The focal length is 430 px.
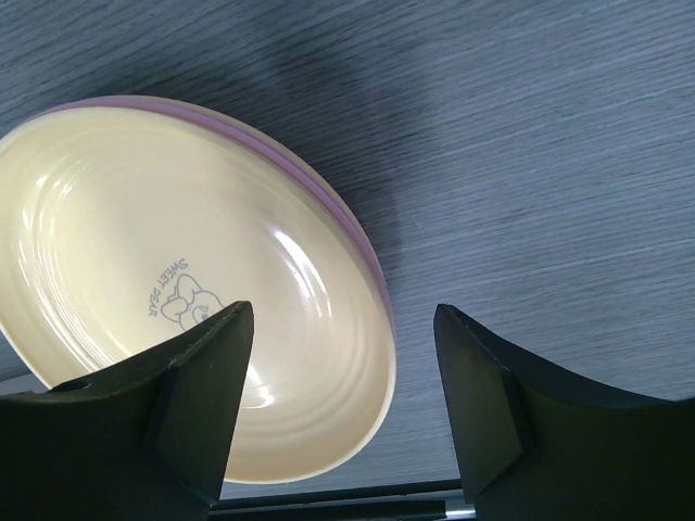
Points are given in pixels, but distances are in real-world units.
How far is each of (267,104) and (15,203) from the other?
0.12 metres

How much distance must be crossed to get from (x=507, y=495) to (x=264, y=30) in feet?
0.55

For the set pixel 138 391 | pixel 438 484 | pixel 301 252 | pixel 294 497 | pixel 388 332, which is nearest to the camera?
pixel 138 391

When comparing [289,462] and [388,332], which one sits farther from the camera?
[289,462]

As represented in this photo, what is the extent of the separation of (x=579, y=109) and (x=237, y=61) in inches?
5.36

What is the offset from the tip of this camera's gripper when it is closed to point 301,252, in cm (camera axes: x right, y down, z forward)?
(-1.8, -2.1, 3.8)

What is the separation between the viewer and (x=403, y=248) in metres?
0.20

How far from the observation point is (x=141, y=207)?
187mm

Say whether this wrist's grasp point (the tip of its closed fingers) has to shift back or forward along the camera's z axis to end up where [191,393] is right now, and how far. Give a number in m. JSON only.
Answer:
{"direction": "back", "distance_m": 0.056}

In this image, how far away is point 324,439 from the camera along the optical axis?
0.713 feet

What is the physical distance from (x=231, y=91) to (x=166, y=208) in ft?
0.19

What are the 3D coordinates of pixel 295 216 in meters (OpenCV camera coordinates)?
(-0.022, -0.018, 0.175)

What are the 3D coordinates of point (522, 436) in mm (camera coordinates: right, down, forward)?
(30, 31, 74)

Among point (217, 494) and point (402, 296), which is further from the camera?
point (402, 296)

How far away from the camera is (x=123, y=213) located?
190 mm

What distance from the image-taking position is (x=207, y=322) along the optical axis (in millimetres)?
119

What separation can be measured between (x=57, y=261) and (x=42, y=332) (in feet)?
0.14

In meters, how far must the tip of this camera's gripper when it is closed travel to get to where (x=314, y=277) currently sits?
0.05

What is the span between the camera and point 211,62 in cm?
17.0

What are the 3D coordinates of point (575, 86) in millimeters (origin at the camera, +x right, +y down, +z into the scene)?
(86, -66, 161)

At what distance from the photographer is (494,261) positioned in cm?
20.1

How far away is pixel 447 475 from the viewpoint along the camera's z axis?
0.939 ft

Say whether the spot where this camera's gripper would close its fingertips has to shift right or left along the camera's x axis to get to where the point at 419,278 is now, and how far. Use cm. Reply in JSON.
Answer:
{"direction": "right", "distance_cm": 3.8}

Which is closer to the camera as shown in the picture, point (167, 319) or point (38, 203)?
point (38, 203)

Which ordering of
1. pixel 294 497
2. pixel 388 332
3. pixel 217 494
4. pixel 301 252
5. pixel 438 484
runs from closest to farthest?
pixel 217 494, pixel 388 332, pixel 301 252, pixel 438 484, pixel 294 497

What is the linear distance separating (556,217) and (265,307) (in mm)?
141

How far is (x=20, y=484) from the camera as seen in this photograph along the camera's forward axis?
5.0cm
